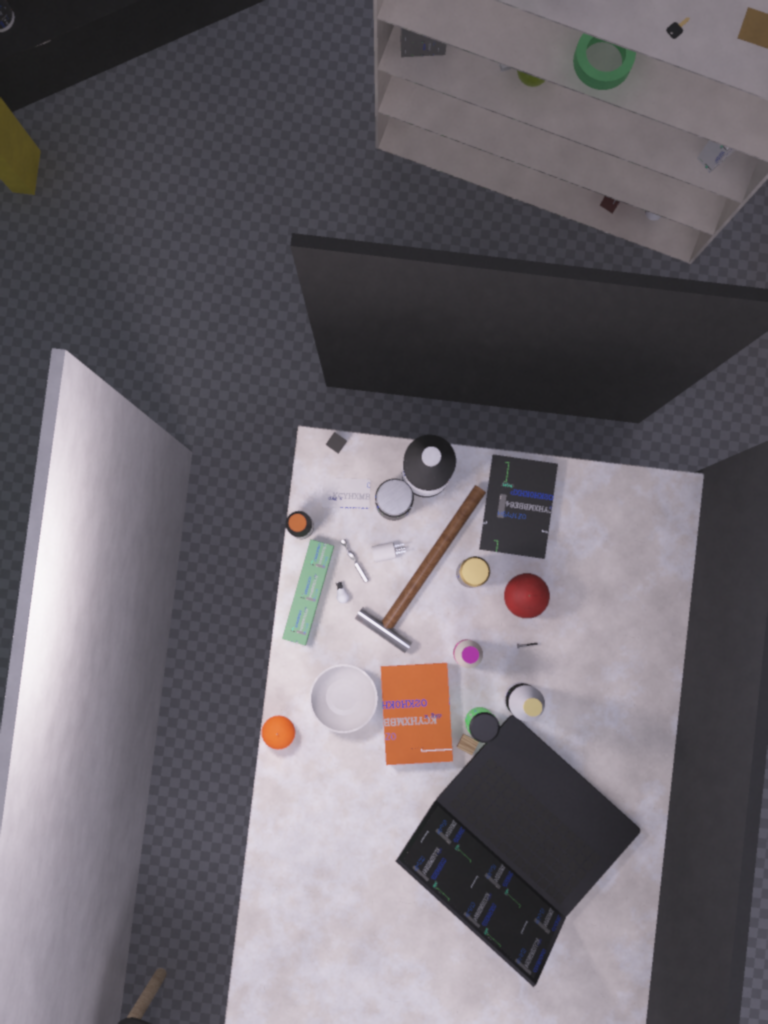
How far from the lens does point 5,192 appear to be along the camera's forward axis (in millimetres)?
3669

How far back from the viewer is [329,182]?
3.672 meters

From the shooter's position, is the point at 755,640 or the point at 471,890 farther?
the point at 471,890

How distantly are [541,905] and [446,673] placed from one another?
43.9 centimetres

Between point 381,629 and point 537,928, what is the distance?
58.4 cm

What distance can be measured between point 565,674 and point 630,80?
114.6cm

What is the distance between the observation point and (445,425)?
3633 millimetres

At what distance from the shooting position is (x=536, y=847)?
8.647ft

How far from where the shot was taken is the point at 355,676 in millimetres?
2653

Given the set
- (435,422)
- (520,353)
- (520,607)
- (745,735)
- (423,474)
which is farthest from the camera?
(435,422)

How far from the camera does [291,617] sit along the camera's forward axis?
2.636 m

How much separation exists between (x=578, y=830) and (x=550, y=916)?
15.7 centimetres

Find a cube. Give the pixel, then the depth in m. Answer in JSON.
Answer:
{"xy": [336, 442], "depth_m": 2.667}

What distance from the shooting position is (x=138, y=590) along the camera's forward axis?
307.6 cm

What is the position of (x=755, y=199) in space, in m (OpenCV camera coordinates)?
(0.920, -0.774, 3.670)

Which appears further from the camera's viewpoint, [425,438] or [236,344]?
[236,344]

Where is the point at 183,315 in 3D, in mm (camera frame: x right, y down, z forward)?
(-494, -484, 3650)

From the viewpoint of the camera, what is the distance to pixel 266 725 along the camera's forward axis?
8.584ft
